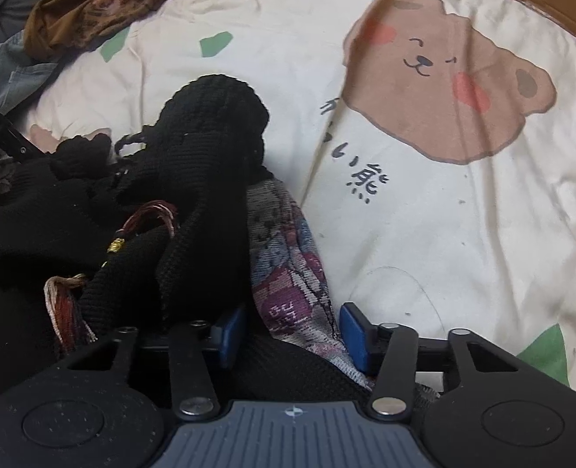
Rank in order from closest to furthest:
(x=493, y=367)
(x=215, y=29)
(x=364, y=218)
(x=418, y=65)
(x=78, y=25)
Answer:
(x=493, y=367), (x=364, y=218), (x=418, y=65), (x=215, y=29), (x=78, y=25)

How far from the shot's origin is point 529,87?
19.9 centimetres

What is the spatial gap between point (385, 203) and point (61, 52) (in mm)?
557

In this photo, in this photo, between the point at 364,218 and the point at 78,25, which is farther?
the point at 78,25

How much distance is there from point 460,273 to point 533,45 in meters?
0.266

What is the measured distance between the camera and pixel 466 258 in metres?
0.160

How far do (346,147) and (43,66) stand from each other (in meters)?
0.520

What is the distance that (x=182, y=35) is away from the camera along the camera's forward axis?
33.0 cm

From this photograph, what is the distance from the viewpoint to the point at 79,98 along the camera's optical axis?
13.18 inches

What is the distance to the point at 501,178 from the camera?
0.173m

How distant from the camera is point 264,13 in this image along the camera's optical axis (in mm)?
309

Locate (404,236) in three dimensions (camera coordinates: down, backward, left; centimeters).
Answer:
(0.2, -17.4, -6.4)

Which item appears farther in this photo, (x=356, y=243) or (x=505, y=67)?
(x=505, y=67)

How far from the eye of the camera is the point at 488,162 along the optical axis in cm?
18.0

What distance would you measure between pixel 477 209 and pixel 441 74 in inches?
4.83

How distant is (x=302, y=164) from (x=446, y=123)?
0.341 feet

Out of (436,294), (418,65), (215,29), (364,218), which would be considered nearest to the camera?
(436,294)

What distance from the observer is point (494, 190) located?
0.172 meters

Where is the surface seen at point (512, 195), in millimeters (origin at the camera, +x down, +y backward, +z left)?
(-24, -167, -136)

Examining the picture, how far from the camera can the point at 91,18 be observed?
383mm

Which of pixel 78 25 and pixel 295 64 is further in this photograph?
pixel 78 25

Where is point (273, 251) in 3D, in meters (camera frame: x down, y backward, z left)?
(0.009, -0.163, 0.007)

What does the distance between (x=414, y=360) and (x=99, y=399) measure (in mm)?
73
